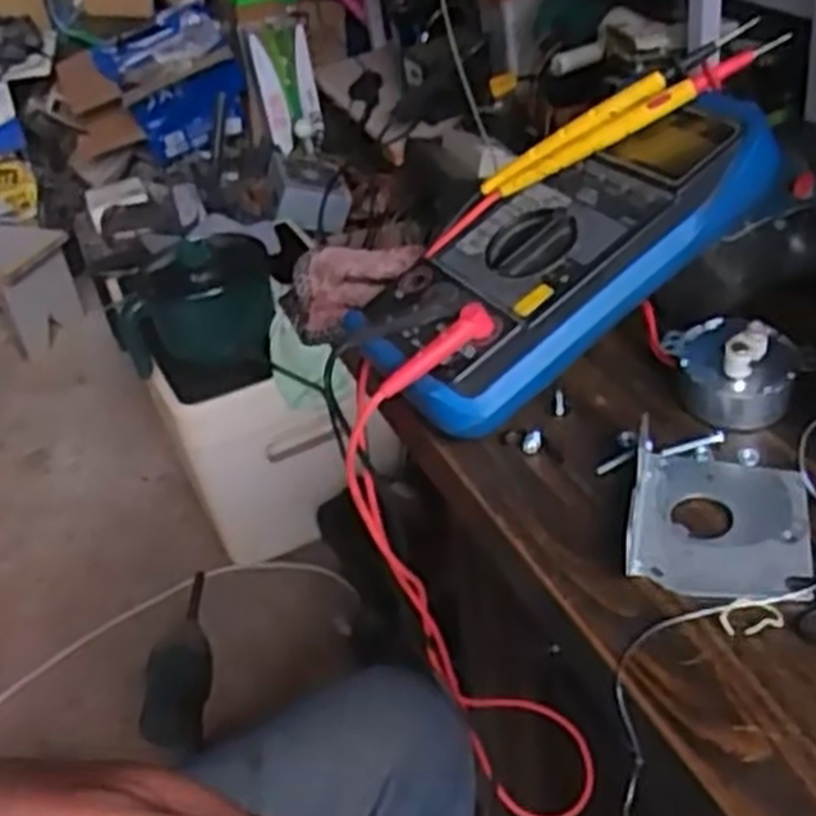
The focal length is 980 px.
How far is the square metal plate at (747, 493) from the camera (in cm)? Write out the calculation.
Endpoints: (629, 506), (808, 506)
Real span ~ 6.5 cm
Apparent span = 808 - 629 = 179 px
Depth = focal length * real span / apparent span = 980 * 6.5 / 179 = 35.6 cm
